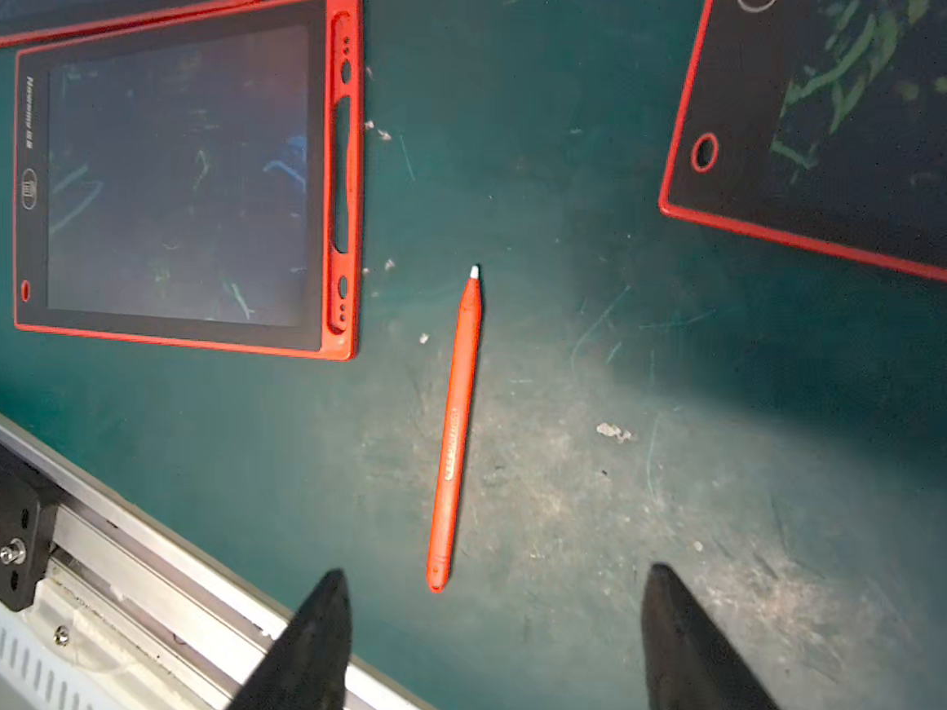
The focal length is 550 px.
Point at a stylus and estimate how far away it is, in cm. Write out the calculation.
Pixel: (470, 317)
Edges: (436, 592), (475, 265)
Size in the image = √((475 − 436)² + (592 − 265)²) = 329 px
Physical size ≈ 12.1 cm
Depth = focal length × physical size ÷ size in the image = 550 × 12.1 ÷ 329 = 20.2 cm
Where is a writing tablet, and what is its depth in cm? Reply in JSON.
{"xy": [187, 195], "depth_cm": 26.4}
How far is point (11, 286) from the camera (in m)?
0.316
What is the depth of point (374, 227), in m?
0.229
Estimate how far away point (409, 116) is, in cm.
22.3
